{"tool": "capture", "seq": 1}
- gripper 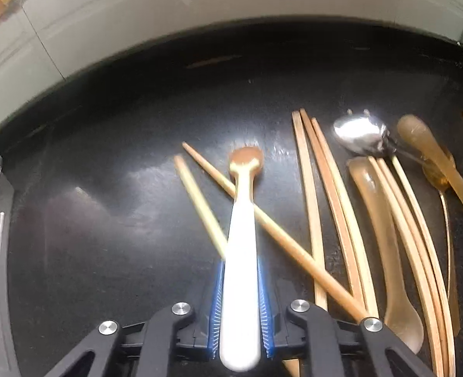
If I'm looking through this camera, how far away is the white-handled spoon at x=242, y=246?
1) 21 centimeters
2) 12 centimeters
2
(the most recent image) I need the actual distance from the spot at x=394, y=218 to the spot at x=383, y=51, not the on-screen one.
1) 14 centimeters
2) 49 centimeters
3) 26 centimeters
3
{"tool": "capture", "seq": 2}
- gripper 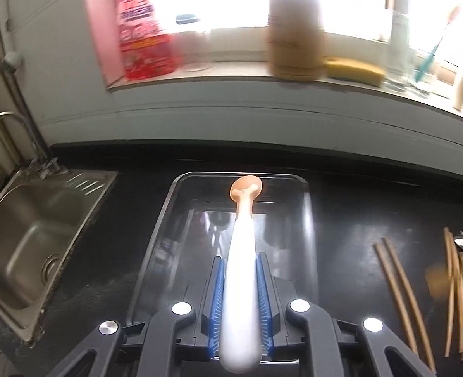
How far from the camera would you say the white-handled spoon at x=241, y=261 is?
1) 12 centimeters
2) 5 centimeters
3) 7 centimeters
1
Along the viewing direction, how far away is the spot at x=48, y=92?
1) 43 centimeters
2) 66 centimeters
1
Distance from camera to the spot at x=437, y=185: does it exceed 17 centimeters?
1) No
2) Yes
2
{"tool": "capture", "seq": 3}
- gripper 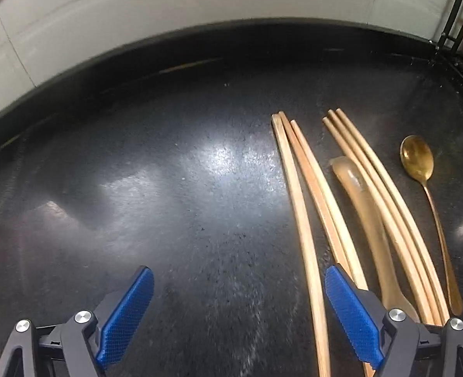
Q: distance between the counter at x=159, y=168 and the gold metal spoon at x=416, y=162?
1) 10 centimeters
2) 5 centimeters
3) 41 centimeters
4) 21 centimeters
4
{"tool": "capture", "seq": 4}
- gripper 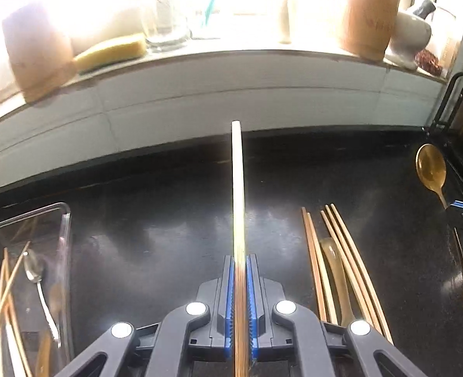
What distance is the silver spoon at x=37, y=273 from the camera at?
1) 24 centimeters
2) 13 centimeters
1
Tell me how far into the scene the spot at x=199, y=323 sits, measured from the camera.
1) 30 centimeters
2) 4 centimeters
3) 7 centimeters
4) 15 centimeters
3
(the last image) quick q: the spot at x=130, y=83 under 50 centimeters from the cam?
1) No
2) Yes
2
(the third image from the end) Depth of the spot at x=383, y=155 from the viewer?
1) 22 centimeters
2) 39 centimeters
2
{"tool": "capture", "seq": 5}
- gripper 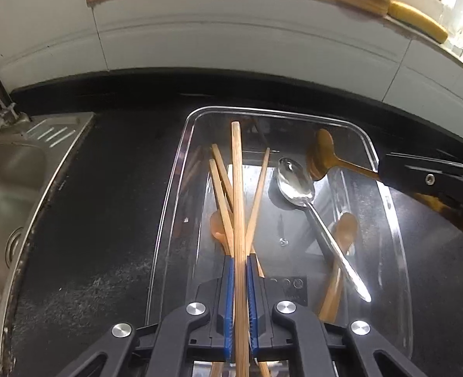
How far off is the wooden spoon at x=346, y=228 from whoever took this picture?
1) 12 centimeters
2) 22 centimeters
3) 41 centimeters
2
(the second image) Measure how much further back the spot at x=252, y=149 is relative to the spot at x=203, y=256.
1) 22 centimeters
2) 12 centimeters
2
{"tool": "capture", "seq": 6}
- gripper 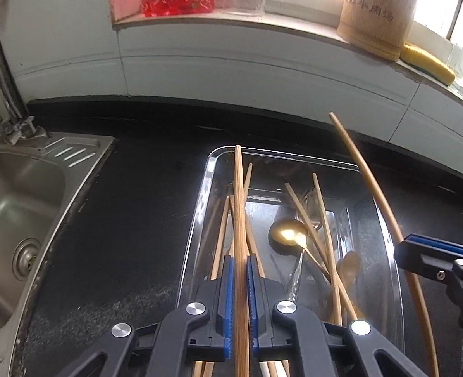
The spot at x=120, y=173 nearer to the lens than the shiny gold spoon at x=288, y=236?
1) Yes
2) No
2
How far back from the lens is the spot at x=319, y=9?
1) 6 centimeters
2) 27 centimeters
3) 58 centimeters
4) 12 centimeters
2
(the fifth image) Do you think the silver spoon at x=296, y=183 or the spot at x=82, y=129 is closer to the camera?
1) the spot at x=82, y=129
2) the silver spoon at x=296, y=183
2
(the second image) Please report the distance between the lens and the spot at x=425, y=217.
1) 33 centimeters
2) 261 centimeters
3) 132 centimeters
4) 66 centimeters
1
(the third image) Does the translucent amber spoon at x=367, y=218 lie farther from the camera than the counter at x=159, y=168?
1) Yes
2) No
2
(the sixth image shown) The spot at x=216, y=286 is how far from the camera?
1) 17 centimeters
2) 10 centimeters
2
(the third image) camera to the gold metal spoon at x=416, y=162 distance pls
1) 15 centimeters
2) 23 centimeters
1
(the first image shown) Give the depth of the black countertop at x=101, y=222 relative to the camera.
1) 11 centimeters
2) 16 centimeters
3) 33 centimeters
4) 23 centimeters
2
